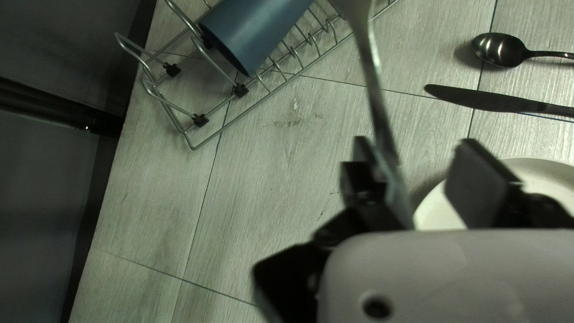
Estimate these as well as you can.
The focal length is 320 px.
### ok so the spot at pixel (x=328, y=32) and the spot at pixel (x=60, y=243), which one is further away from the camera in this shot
the spot at pixel (x=60, y=243)

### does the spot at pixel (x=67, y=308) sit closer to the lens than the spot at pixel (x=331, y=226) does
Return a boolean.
false

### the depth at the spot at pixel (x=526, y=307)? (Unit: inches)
about 2.5 inches

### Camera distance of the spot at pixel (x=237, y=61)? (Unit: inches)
about 14.3 inches

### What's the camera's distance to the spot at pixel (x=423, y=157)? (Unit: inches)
about 15.4 inches

